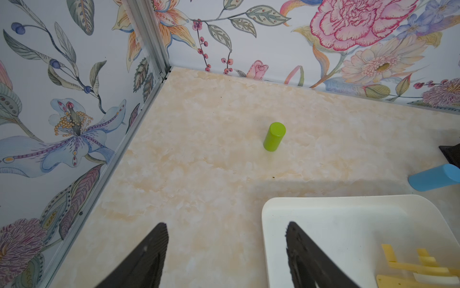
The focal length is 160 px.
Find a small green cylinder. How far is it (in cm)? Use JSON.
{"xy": [277, 130], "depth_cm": 28.8}
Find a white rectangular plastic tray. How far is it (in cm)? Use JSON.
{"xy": [348, 225], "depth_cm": 26.7}
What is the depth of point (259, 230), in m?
0.26
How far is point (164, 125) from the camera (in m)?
0.36
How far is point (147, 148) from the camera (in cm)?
33.0
